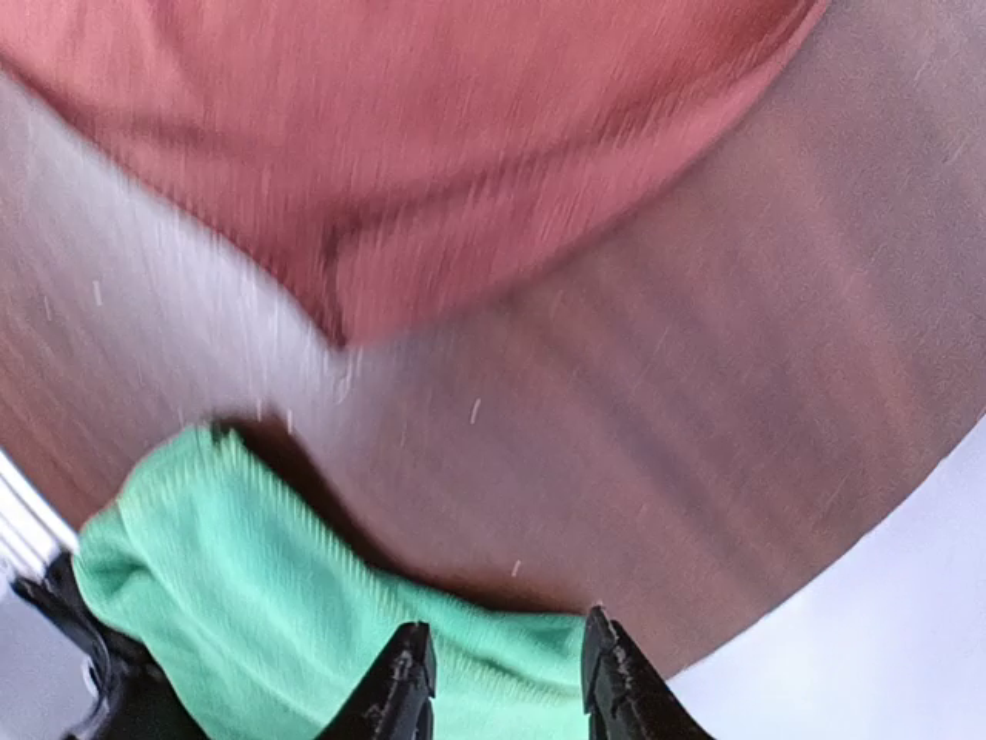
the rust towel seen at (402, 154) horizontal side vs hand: Left.
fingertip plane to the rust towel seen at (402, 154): 9 cm.
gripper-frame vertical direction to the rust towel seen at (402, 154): Up.
